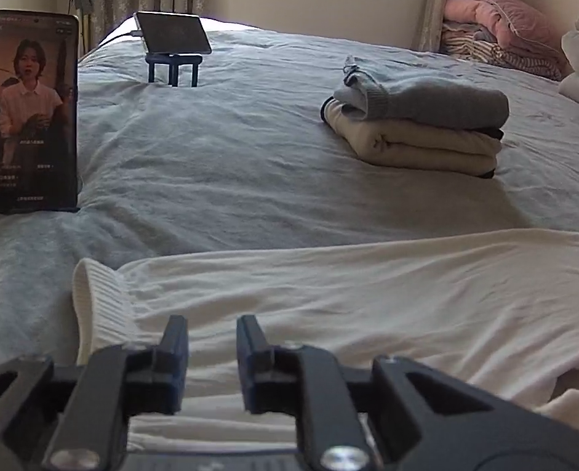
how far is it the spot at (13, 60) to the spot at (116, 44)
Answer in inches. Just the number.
28.4

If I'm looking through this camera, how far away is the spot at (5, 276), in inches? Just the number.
9.0

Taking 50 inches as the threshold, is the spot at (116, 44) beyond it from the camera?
no

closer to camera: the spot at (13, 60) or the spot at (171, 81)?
spot at (13, 60)

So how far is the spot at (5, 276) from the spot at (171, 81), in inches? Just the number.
21.7

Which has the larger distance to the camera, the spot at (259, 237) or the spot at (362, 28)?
spot at (362, 28)

